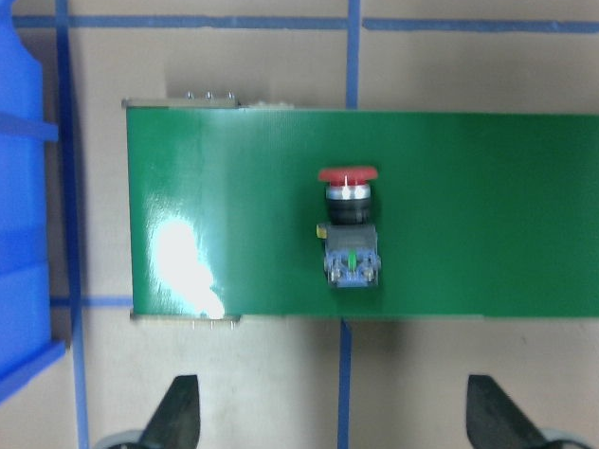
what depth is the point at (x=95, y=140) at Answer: About 0.374 metres
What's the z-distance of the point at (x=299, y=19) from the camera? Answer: About 0.363 metres
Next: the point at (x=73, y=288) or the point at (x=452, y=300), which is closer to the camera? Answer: The point at (x=452, y=300)
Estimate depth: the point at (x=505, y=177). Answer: About 0.308 metres
